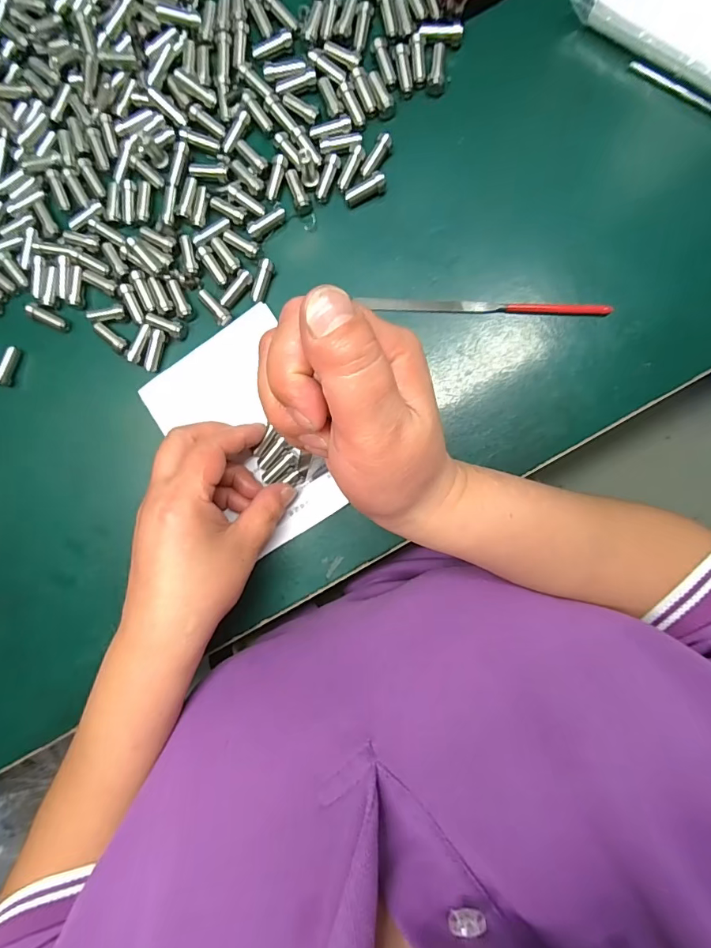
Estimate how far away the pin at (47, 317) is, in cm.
30.2
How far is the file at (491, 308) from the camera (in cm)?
28.3
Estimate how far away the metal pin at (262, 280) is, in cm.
29.1
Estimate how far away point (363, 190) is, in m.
0.283
